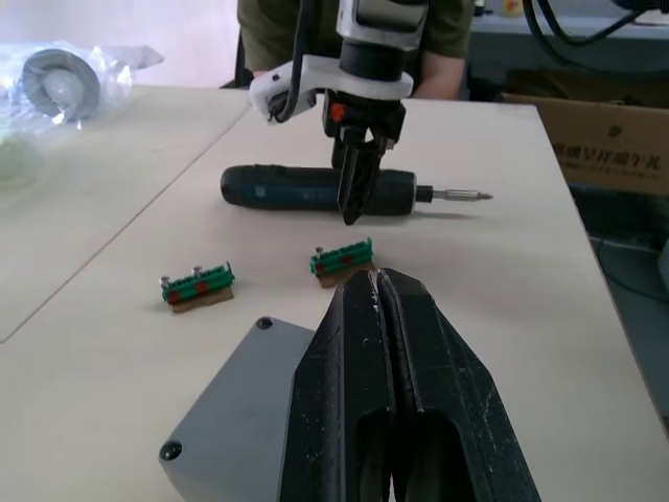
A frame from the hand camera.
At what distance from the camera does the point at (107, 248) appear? 346 mm
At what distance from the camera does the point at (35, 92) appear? 499 mm
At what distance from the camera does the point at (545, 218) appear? 362 mm
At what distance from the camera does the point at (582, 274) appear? 306 mm
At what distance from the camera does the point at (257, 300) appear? 293 mm
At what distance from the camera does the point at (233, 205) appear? 392 mm
